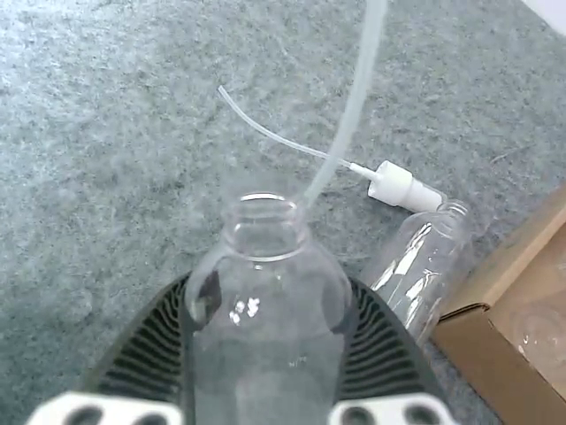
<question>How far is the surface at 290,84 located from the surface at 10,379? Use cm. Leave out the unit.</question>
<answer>21.7</answer>
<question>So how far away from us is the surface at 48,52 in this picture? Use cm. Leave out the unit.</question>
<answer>24.0</answer>
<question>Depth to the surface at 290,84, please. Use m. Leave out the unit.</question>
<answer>0.265</answer>
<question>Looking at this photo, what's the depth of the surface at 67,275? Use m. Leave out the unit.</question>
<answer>0.184</answer>
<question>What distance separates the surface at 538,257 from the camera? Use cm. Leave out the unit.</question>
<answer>23.9</answer>
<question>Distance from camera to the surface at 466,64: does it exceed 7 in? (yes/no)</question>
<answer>Yes</answer>
